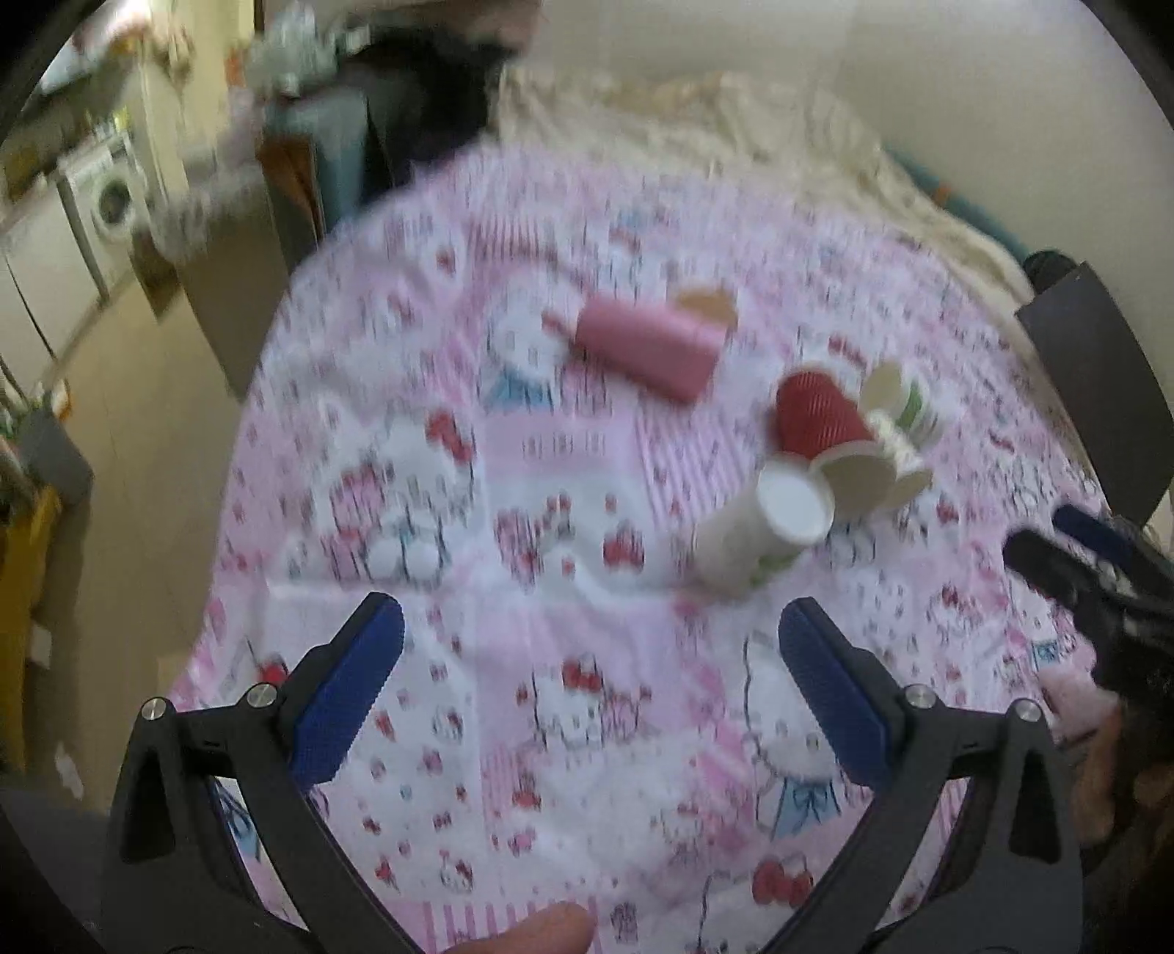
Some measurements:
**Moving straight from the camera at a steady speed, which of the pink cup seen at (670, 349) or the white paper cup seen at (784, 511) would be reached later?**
the pink cup

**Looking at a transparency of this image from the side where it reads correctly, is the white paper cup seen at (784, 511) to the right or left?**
right

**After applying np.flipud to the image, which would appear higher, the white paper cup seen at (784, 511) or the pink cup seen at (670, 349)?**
the white paper cup

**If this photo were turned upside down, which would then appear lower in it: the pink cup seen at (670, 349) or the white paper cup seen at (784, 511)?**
the pink cup

